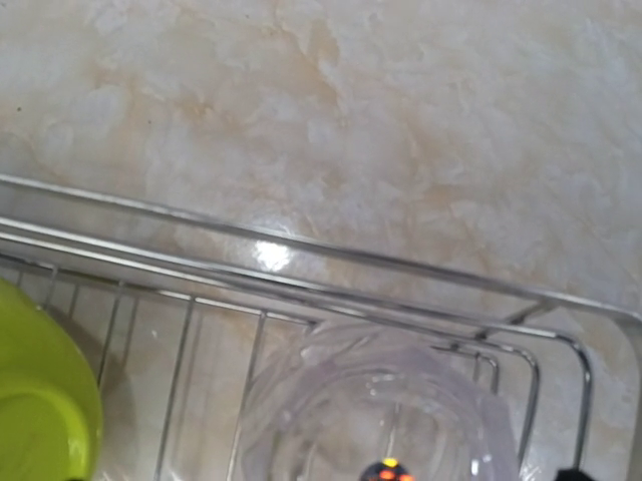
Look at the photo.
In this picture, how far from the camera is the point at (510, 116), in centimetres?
Its depth is about 25.1 centimetres.

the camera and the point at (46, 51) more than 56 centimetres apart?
no

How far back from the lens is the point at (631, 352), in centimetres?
It's roughly 23.5 centimetres from the lens.

